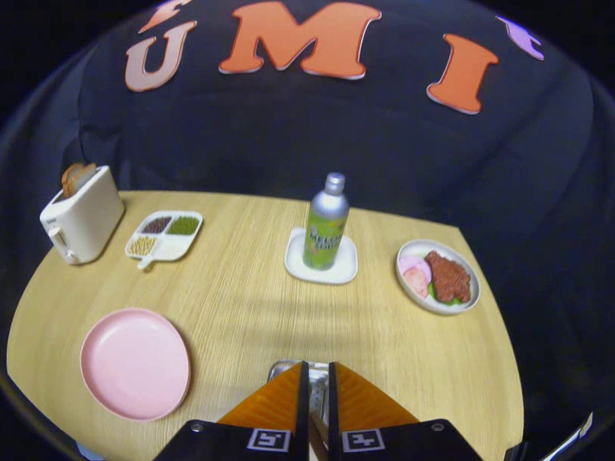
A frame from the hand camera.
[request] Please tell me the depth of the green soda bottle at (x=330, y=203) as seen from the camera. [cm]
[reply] around 33.3 cm
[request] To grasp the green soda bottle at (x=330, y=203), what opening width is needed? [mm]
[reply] around 54 mm
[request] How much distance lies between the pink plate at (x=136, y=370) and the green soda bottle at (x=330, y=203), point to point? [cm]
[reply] around 40.3 cm
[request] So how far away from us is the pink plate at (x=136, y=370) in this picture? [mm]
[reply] around 252 mm
